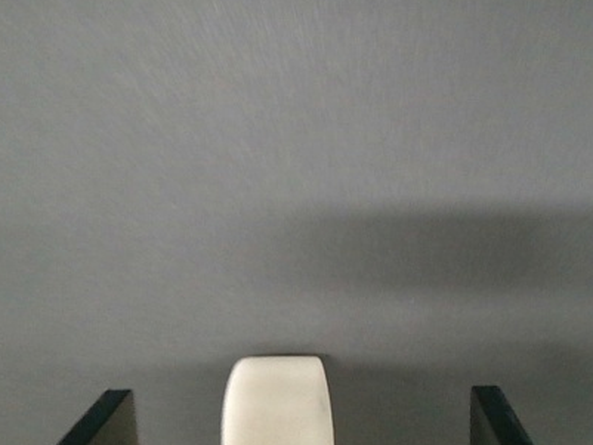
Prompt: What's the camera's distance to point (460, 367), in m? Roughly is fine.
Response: 0.22 meters.

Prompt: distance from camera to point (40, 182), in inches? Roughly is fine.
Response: The camera is 9 inches from point (40, 182).

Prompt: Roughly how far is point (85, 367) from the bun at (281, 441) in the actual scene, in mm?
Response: 92 millimeters or so.

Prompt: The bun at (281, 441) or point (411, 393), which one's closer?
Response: The bun at (281, 441) is closer to the camera.

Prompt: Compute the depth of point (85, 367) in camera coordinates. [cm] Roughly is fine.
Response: Roughly 24 centimeters from the viewpoint.

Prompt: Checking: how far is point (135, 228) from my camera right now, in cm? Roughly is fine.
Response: Looks like 23 centimeters.

